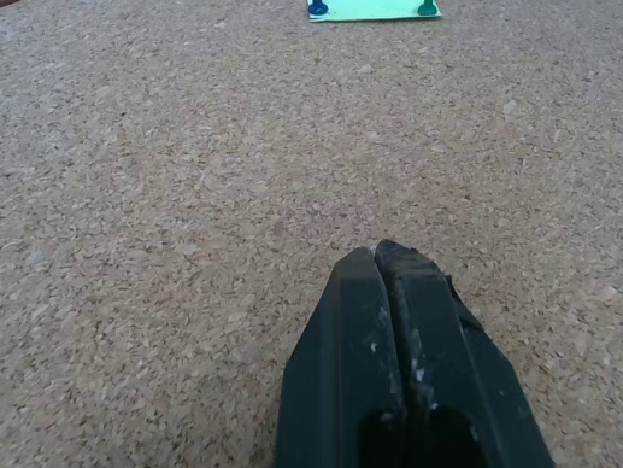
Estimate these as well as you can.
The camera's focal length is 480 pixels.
(1) What's the length of the vector from the spot at pixel 205,439 to the spot at pixel 617,223? Measure in cm. Answer in JSON.
Solution: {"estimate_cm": 10.7}
(2) In terms of distance to the camera, which is greater: the spot at pixel 617,223 or the spot at pixel 374,320? Answer in JSON.
Solution: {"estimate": "spot at pixel 617,223"}
(3) What's the additional depth of the spot at pixel 612,116 compared with the spot at pixel 205,439? Measure in cm. Answer in JSON.
Solution: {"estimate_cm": 5.4}
(4) Does the spot at pixel 365,323 fall at a range of less than 9.7 cm from the camera? Answer in JSON.
Solution: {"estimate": true}
(5) Need depth of the spot at pixel 4,390 from the camera. Measure in cm. Answer in JSON.
Solution: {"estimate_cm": 9.4}
(6) What's the depth of the spot at pixel 435,238 in this frame? Measure in cm. Answer in JSON.
Solution: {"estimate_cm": 11.3}
